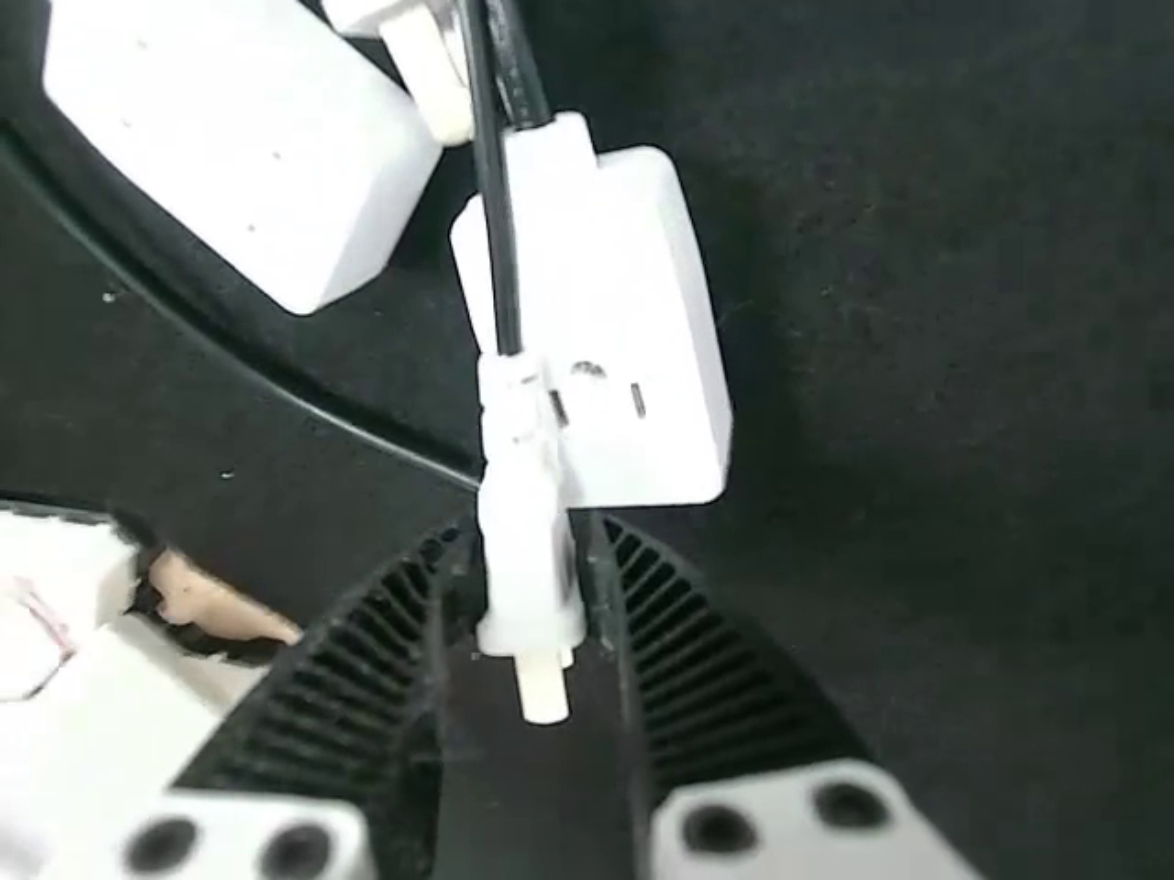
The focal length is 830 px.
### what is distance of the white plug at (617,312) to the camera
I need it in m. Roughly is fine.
The distance from the camera to the white plug at (617,312) is 0.11m.

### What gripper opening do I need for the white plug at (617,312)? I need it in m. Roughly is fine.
From the image, the width of the white plug at (617,312) is estimated at 0.03m.

